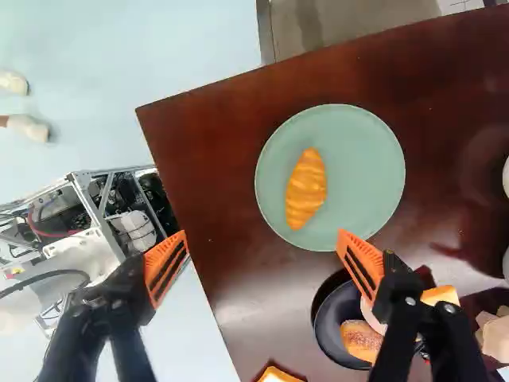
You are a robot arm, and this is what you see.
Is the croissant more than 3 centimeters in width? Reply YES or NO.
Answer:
YES
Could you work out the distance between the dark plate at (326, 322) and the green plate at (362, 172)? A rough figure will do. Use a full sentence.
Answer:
The 3D distance between the dark plate at (326, 322) and the green plate at (362, 172) comes to 33 centimeters.
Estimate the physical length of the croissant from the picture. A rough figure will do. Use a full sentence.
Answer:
The estimated length of the croissant is 13 centimeters.
